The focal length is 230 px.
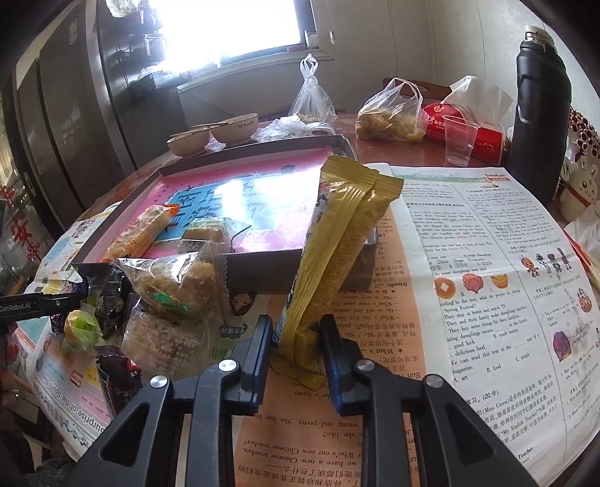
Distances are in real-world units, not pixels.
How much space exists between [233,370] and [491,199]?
31.0 cm

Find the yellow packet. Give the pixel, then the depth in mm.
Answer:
(337, 255), 91 mm

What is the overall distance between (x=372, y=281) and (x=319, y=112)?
43.5 cm

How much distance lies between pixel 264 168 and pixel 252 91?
3.786 ft

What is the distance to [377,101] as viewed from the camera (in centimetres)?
35.1

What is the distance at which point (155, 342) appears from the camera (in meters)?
0.101

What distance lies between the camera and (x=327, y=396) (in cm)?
10.4

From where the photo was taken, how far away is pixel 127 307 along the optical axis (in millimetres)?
124

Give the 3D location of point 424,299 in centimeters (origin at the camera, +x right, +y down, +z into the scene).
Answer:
(8.3, 2.5, 13.4)

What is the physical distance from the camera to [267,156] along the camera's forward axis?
303mm

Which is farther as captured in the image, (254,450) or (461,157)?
(461,157)

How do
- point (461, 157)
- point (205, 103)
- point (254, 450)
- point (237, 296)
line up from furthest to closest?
point (205, 103)
point (461, 157)
point (237, 296)
point (254, 450)

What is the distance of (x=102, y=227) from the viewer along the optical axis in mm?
215

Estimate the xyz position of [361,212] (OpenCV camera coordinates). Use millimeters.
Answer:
(26, -20, 89)

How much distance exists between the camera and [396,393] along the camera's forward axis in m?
0.059

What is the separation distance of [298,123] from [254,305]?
1.055ft

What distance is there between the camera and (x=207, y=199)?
0.827 feet

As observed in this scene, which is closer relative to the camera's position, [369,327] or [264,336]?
[264,336]
